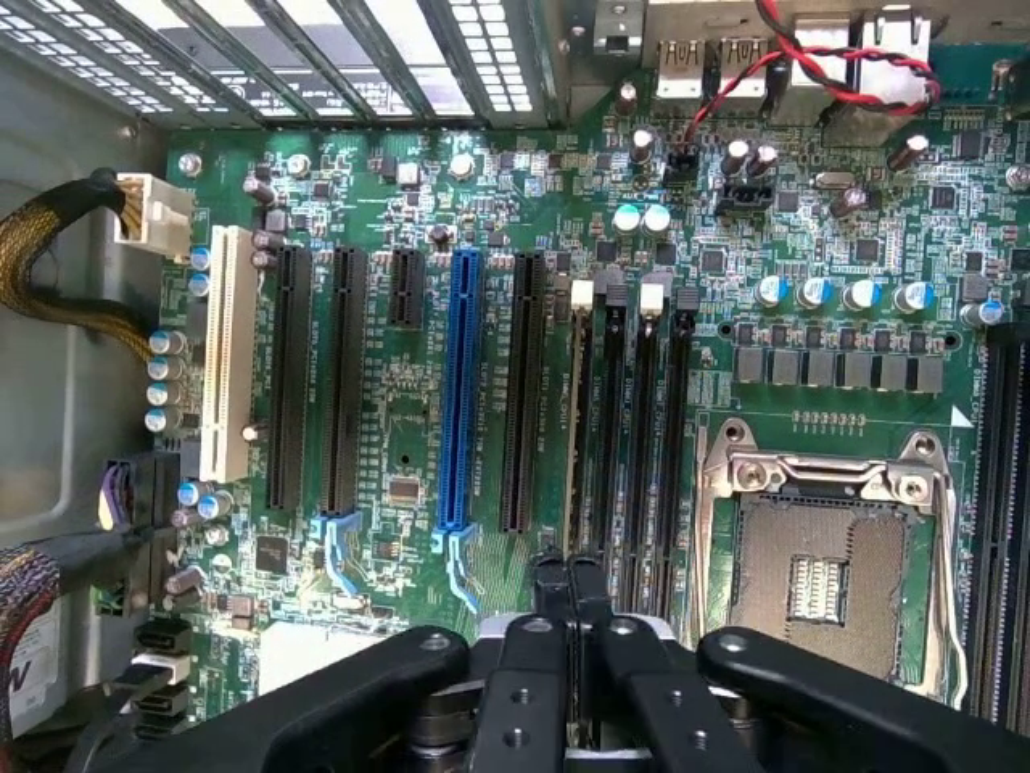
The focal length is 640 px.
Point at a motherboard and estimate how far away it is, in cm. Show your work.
Pixel: (459, 355)
Endpoints: (161, 392), (986, 375)
Size in pixels = √((986 − 161)² + (392 − 375)²) = 825 px
Real size ≈ 26.9 cm
Depth = focal length × real size ÷ size in pixels = 640 × 26.9 ÷ 825 = 20.9 cm
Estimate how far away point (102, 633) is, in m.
0.224
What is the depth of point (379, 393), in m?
0.219
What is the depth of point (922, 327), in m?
0.192
